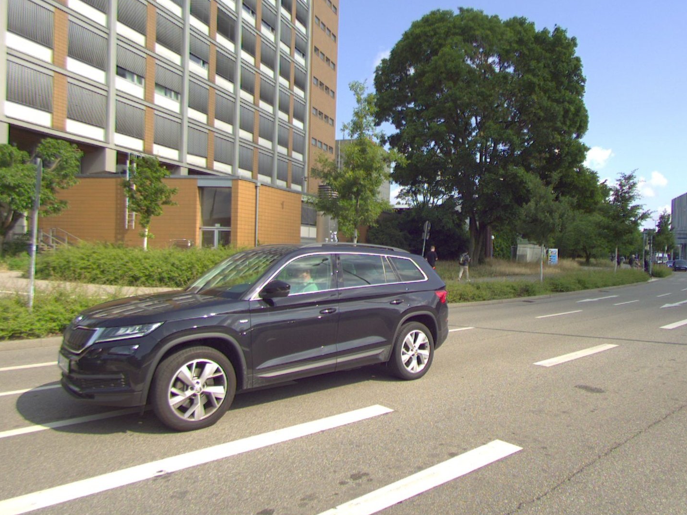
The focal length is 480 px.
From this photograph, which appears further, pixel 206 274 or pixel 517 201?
pixel 517 201

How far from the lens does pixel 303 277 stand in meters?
5.48

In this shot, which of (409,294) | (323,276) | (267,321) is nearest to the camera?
(267,321)

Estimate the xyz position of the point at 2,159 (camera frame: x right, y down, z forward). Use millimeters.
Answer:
(-16637, -4606, 24421)

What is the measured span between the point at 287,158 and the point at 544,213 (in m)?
37.6

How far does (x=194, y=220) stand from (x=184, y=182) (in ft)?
6.80

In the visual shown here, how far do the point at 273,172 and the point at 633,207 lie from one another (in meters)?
34.2

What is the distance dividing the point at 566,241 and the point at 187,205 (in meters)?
55.5

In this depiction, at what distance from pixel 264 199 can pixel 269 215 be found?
1027 mm

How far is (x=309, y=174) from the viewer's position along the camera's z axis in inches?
537

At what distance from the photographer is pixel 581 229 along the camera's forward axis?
2455 inches

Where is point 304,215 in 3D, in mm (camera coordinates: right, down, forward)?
(-2552, -2684, 32033)

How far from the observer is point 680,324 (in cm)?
1097

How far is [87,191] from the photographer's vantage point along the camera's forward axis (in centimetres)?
2851

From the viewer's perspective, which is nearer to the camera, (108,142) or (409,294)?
(409,294)

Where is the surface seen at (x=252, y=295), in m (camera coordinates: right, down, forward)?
(-0.87, 0.35, 4.67)

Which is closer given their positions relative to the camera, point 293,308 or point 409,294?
point 293,308

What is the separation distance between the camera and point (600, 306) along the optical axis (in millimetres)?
15381

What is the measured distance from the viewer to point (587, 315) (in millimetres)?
13009

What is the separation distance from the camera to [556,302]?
17.0 metres

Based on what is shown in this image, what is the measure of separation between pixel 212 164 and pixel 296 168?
15204 millimetres

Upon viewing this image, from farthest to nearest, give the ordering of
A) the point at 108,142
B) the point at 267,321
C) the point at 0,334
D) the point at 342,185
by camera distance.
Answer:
the point at 108,142 > the point at 342,185 > the point at 0,334 > the point at 267,321

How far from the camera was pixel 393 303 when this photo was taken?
18.7 feet
